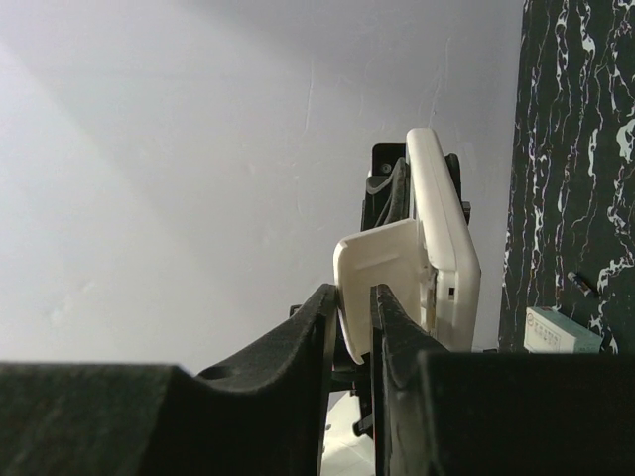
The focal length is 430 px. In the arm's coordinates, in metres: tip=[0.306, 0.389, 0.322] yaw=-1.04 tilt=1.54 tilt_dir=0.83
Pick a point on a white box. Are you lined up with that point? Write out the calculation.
White box: pixel (556, 334)
Where the gripper would land if it went straight down: (351, 293)
Gap right in the picture ~ -0.335 m (measured in the arm's xy plane; from this camera angle, the point appears right of the landing spot)
Gap up in the picture ~ 0.049 m (measured in the arm's xy plane; from this camera angle, the point appears below the landing spot)
Picture right, in the arm's axes = (cos(yaw), sin(yaw)) = (cos(-1.04), sin(-1.04)) = (0.506, -0.862)
Picture up, in the arm's axes = (-sin(yaw), cos(yaw)) = (0.862, 0.506)
Move = gap right * picture right + gap up * picture up = -0.335 * (0.506, -0.862) + 0.049 * (0.862, 0.506) = (-0.127, 0.314) m
Goal = tip + move = (0.306, 0.389) + (-0.127, 0.314) = (0.179, 0.703) m
Distance to move = sqrt((-0.127)**2 + 0.314**2) = 0.339 m
Lined up (within 0.02 m)? 0.339 >= 0.02, so no
